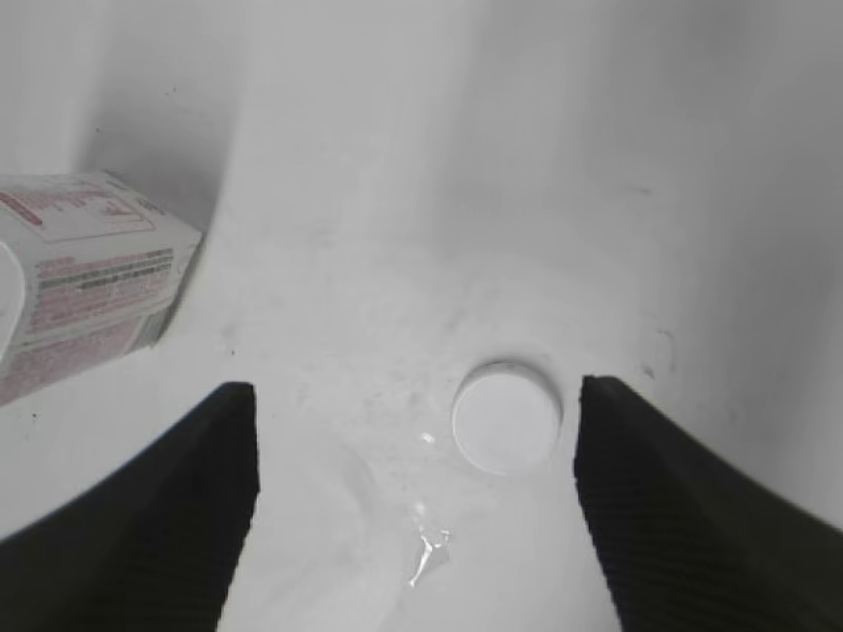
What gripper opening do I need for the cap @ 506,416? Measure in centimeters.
Approximately 4 cm.
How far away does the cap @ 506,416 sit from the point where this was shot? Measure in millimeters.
Approximately 235 mm.
